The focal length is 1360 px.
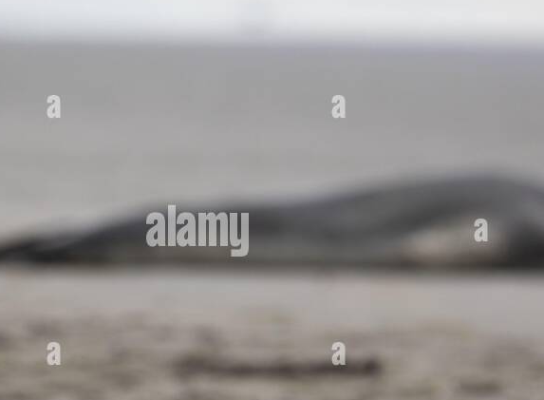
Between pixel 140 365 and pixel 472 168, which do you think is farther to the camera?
pixel 472 168

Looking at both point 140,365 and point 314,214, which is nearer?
point 140,365

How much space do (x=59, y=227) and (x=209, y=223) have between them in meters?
2.01

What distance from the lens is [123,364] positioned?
1133cm

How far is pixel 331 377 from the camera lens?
36.2ft

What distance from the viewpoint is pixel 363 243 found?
16.8m

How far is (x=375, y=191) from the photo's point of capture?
17664 mm

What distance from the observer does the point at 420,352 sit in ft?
40.1

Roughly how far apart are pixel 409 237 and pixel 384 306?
2.58 metres

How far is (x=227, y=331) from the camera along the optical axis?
42.0 ft

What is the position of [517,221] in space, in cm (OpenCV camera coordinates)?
(305, 28, 1709)

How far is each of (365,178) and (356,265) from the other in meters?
14.7

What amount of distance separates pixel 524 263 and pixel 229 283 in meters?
3.94

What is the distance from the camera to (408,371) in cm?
1144

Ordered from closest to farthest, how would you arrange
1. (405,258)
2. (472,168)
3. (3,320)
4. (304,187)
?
(3,320), (405,258), (304,187), (472,168)

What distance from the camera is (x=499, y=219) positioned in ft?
56.2

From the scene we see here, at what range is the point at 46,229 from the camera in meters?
18.3

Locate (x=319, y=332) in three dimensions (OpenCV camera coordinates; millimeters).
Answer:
(452, 1256, 12916)

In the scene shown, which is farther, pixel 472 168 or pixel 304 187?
pixel 472 168

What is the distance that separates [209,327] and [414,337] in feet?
6.38

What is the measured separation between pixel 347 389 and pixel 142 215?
688cm

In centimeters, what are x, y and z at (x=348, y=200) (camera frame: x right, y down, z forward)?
(98, 1, 1745)

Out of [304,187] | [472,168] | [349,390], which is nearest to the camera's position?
[349,390]
